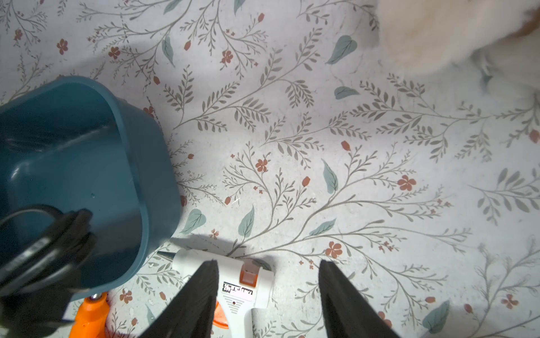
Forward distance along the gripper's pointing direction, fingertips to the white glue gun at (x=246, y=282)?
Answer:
0.052 metres
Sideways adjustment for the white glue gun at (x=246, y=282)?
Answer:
left by 0.021 metres
